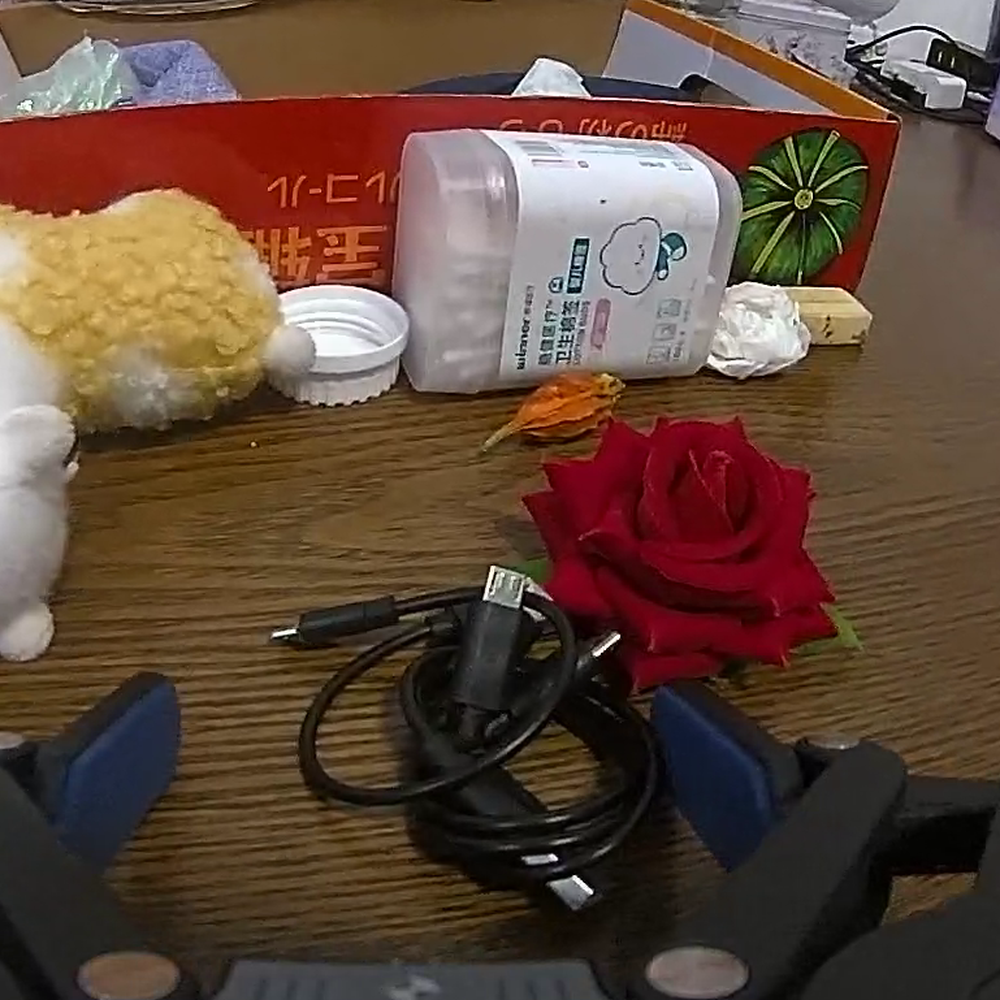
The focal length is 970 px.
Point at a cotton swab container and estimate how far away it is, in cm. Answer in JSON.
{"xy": [562, 262], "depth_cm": 23.5}
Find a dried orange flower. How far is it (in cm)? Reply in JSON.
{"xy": [562, 407], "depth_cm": 23.8}
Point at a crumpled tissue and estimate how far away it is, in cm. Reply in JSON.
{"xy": [763, 329], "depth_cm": 27.2}
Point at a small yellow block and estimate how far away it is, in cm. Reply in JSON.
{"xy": [835, 314], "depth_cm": 29.5}
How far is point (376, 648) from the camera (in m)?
0.178
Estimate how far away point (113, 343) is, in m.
0.208
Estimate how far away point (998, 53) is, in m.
0.775
